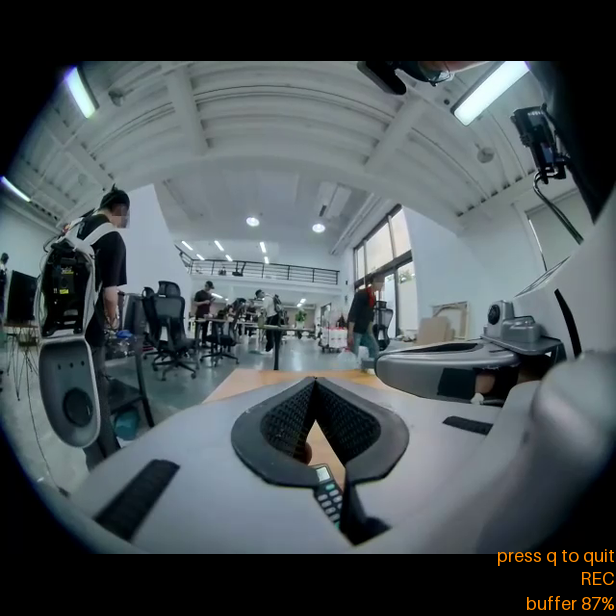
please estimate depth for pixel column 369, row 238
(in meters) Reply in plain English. 5.29 m.
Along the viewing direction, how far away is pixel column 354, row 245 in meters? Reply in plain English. 6.13 m, roughly.
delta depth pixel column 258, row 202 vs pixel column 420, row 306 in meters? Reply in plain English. 1.82 m.
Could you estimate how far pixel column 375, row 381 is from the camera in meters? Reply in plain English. Looks like 0.76 m.
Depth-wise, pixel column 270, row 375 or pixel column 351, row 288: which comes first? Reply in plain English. The closer one is pixel column 270, row 375.
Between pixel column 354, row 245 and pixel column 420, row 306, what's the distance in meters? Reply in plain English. I get 4.43 m.
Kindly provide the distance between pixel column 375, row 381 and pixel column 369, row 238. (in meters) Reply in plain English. That's roughly 5.82 m.
